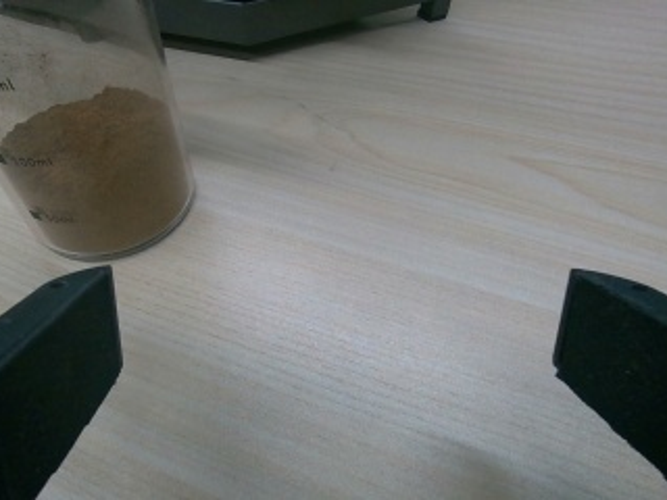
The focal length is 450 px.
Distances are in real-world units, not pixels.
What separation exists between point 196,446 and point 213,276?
65mm

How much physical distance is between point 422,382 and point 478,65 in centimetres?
22.2

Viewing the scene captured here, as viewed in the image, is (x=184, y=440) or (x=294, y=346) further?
(x=294, y=346)

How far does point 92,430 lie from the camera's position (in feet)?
0.44

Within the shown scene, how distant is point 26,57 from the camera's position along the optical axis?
12.0 cm

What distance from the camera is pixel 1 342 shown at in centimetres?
5.7

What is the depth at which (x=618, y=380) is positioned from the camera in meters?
0.09

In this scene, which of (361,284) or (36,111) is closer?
(36,111)

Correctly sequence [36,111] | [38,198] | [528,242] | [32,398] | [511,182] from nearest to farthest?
[32,398] → [36,111] → [38,198] → [528,242] → [511,182]

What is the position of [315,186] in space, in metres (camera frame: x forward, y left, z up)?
(0.213, 0.009, 0.030)

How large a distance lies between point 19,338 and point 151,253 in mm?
128

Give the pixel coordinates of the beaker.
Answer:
[76, 136]

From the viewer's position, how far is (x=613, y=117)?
10.20 inches

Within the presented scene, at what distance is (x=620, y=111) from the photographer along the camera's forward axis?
10.37 inches

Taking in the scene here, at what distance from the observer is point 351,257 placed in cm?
18.6

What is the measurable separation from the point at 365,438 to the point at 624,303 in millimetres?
84

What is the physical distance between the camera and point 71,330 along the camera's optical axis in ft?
0.22

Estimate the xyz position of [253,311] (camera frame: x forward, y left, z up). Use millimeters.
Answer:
(166, 30, -23)
